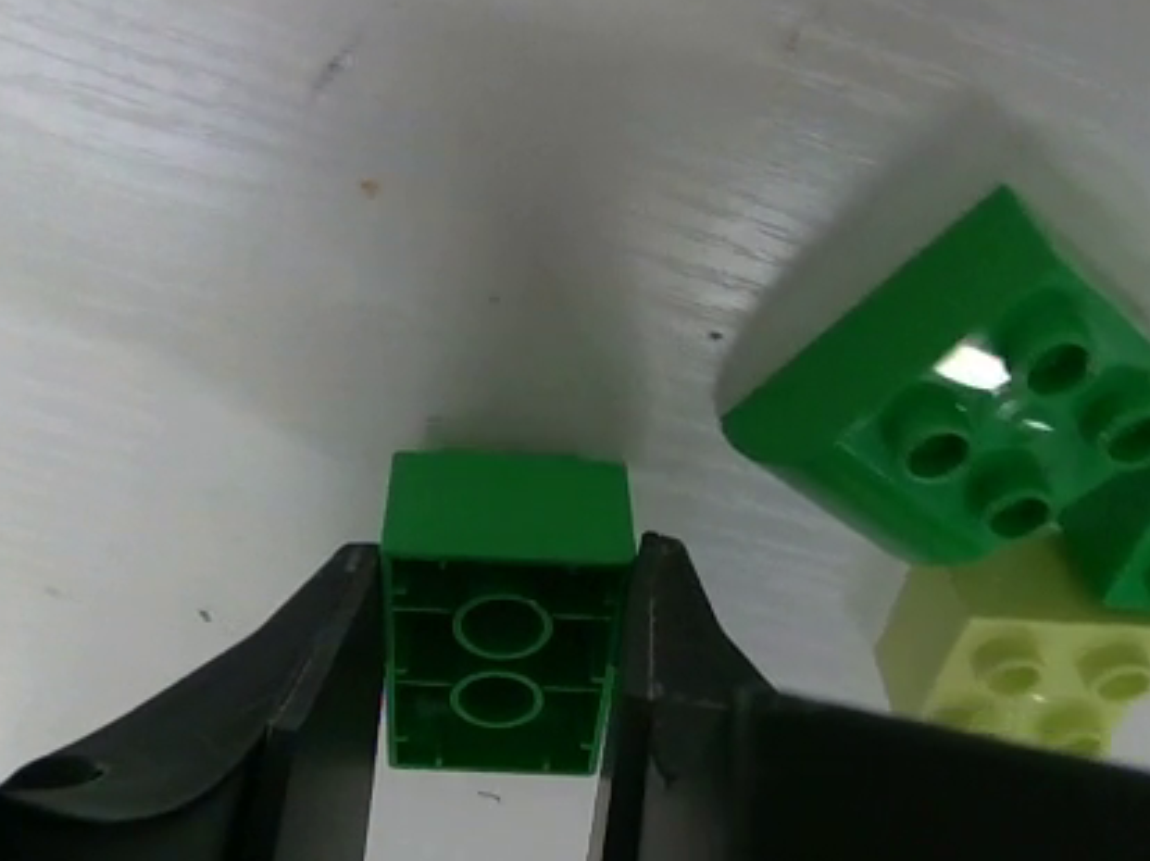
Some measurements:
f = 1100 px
Prompt: the green brick at (984,390), width
Response: About 4.0cm

Prompt: How far is the green brick at (984,390) from where the picture was taken?
Response: About 12.4cm

